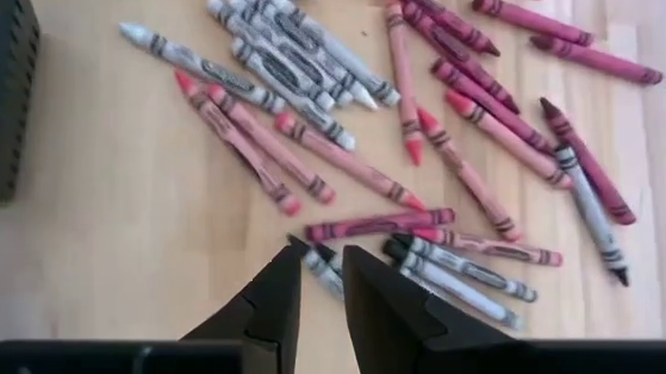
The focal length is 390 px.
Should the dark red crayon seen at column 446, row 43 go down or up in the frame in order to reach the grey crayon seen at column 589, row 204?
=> Down.
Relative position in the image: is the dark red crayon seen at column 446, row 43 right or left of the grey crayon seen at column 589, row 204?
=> Left.
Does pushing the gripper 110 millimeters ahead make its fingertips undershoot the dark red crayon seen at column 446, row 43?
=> Yes.
